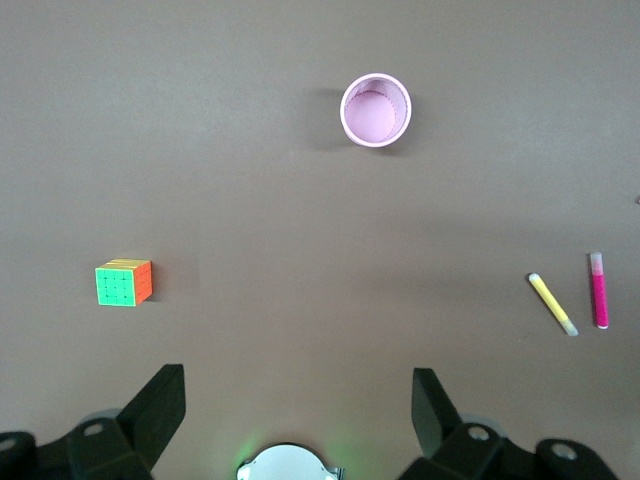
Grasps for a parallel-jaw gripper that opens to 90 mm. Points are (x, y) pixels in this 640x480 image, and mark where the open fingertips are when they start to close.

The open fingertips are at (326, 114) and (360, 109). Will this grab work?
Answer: Yes

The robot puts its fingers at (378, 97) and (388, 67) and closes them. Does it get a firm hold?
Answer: Yes

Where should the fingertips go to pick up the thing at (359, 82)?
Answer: [[349, 79], [412, 103]]

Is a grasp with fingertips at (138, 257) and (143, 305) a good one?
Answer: Yes

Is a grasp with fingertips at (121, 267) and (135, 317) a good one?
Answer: No

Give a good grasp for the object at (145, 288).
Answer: [[106, 260], [146, 301]]

